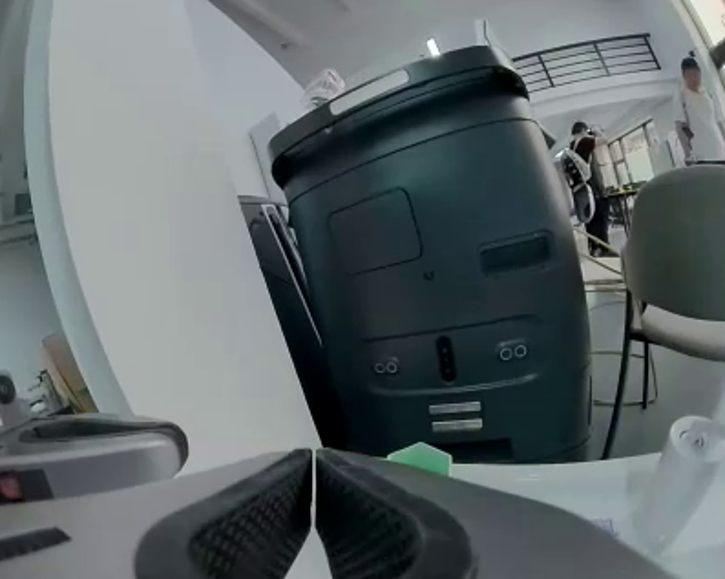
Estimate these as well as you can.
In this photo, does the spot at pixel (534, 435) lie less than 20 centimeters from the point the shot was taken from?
No.
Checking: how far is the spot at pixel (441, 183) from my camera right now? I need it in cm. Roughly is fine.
44 centimeters.
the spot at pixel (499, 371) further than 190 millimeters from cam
Yes.
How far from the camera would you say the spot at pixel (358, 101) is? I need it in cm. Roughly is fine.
38 centimeters.
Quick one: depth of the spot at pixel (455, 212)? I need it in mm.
438 millimeters.
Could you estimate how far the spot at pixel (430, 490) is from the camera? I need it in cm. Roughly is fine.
7 centimeters.
